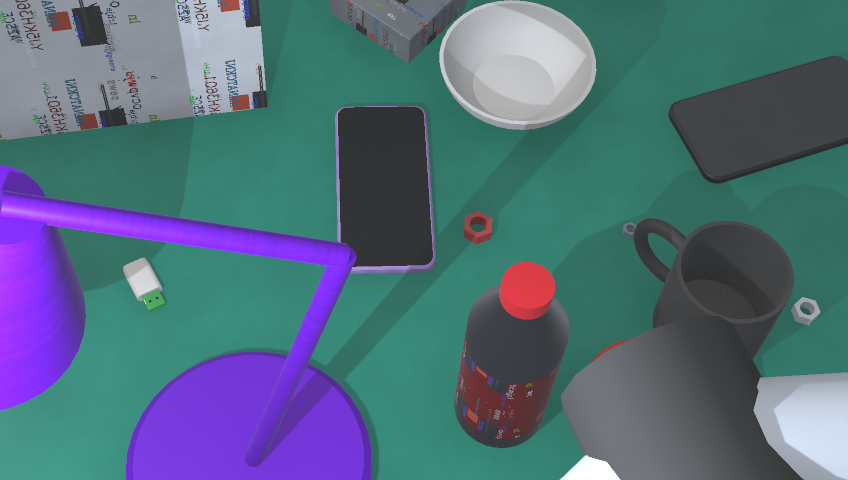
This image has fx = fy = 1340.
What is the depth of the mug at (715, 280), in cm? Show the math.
Actual span ≈ 10.6 cm
Edge pixels: (640, 257), (786, 303)
Span in pixels = √((786 - 640)² + (303 - 257)²) = 153 px
Depth = focal length · actual span / span in pixels = 1340 · 10.6 / 153 = 92.8 cm
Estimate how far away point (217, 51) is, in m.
0.937
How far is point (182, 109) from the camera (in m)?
0.985
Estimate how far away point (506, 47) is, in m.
1.036
